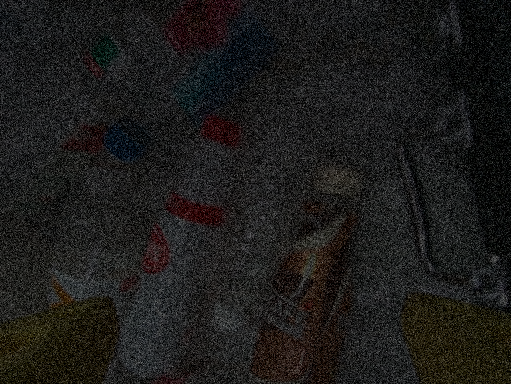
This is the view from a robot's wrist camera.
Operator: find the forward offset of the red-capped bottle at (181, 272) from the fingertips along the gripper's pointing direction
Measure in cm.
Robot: 11.2 centimetres
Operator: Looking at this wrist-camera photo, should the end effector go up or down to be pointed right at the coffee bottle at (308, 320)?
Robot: down
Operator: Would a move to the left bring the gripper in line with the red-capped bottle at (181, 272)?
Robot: yes
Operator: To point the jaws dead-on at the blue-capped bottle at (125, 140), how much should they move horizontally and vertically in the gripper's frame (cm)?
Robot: left by 9.9 centimetres, up by 0.8 centimetres
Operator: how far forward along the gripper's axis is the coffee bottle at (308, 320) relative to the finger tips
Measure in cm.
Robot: 6.9 centimetres
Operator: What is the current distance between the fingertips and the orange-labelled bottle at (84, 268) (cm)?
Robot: 20.3 centimetres
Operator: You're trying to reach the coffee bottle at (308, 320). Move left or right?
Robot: right
